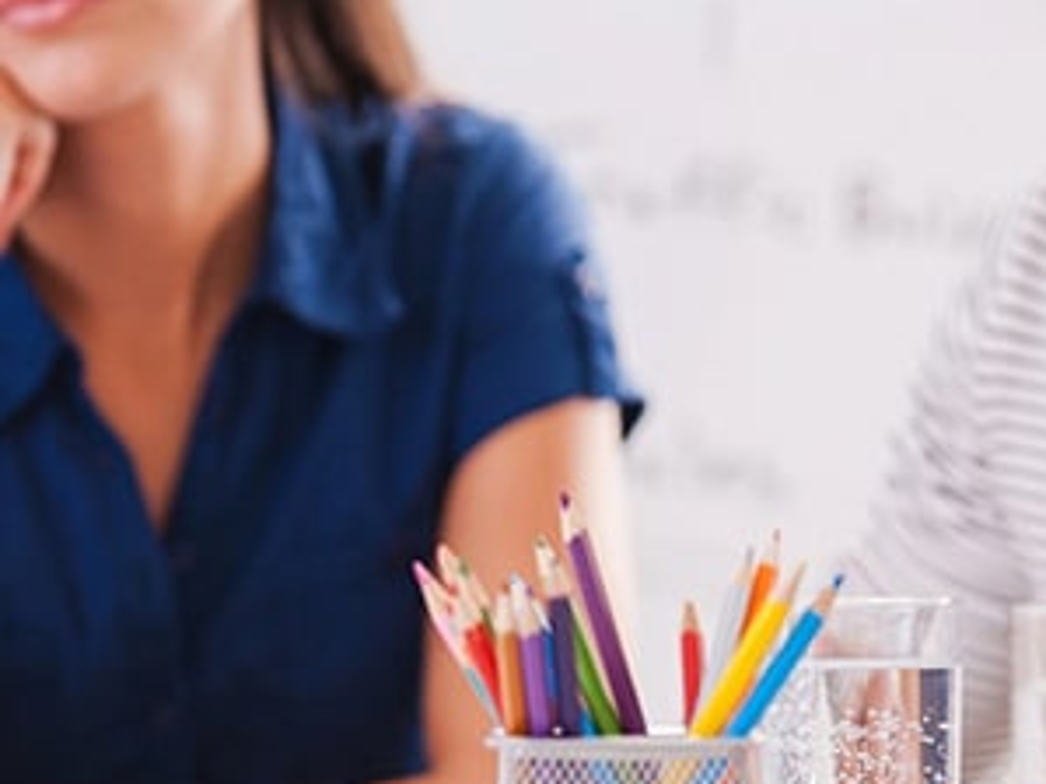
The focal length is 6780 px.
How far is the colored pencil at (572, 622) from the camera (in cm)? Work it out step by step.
Opposite edges: (544, 537), (582, 734)
Actual span across the line of sight ≈ 6.6 cm
Span in the image = sqrt((582 - 544)^2 + (734 - 537)^2) = 201 px
Depth = focal length * actual span / span in the image = 6780 * 6.6 / 201 = 222.6 cm
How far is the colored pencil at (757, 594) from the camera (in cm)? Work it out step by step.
Opposite edges: (781, 532), (739, 642)
Actual span across the line of sight ≈ 3.9 cm
Span in the image = sqrt((781 - 739)^2 + (642 - 532)^2) = 118 px
Depth = focal length * actual span / span in the image = 6780 * 3.9 / 118 = 224.1 cm
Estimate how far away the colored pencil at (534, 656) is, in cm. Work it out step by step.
Opposite edges: (522, 577), (546, 738)
Actual span across the line of sight ≈ 5.3 cm
Span in the image = sqrt((546 - 522)^2 + (738 - 577)^2) = 163 px
Depth = focal length * actual span / span in the image = 6780 * 5.3 / 163 = 220.5 cm
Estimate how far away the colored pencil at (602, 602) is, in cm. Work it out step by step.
Opposite edges: (561, 496), (637, 734)
Actual span across the line of sight ≈ 8.3 cm
Span in the image = sqrt((637 - 561)^2 + (734 - 496)^2) = 250 px
Depth = focal length * actual span / span in the image = 6780 * 8.3 / 250 = 225.1 cm
